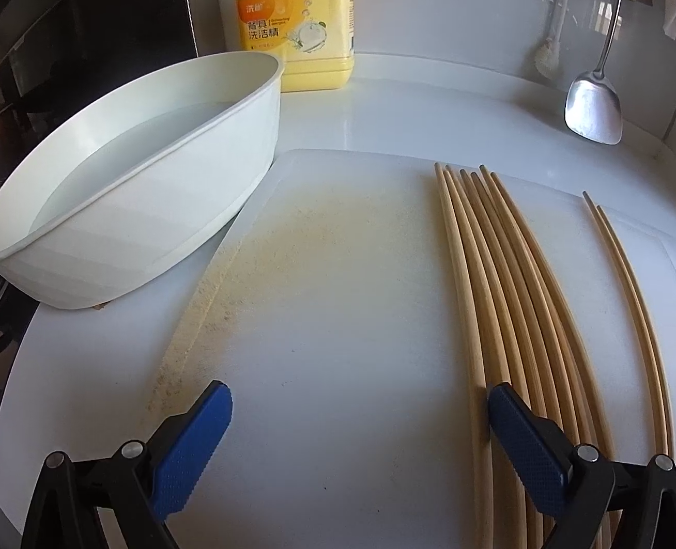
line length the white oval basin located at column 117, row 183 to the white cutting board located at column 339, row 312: 12 cm.
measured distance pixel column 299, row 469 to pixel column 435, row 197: 17 cm.
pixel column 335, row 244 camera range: 17 cm.
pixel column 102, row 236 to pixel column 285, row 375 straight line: 11 cm.
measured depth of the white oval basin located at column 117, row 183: 11 cm.
